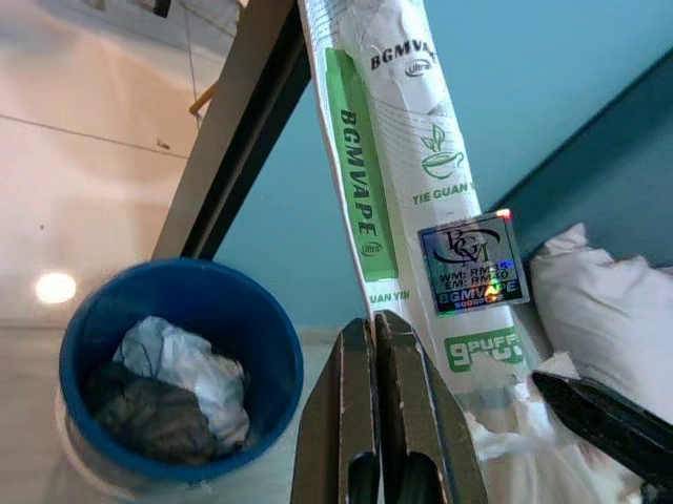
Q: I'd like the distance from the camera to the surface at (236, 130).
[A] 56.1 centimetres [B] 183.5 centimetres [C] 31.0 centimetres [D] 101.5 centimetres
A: A
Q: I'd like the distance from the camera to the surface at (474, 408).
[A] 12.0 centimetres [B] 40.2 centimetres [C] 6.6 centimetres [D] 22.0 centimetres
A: A
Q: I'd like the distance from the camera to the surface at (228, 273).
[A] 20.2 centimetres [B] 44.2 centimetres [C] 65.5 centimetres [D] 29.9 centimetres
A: C
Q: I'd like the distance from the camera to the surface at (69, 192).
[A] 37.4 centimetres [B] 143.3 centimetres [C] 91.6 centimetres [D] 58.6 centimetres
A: C
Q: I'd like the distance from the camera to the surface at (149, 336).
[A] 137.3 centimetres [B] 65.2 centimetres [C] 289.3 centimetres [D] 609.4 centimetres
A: B
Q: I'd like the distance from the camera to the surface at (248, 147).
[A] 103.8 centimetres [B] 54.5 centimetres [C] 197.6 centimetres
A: B
